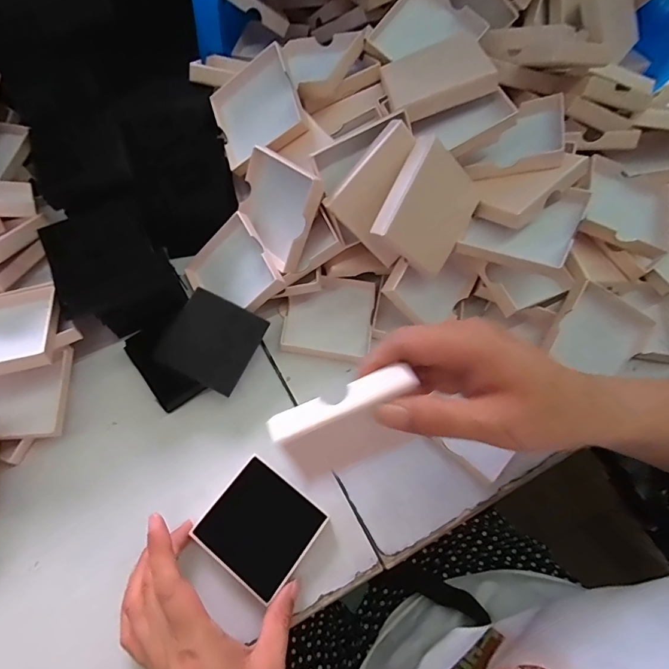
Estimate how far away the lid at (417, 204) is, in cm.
32.2
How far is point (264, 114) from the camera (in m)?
0.359
